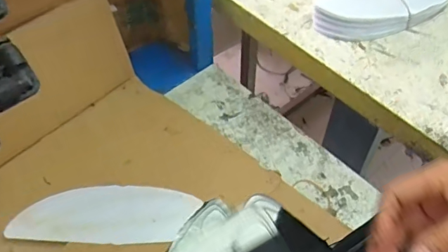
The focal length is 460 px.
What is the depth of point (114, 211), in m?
0.496
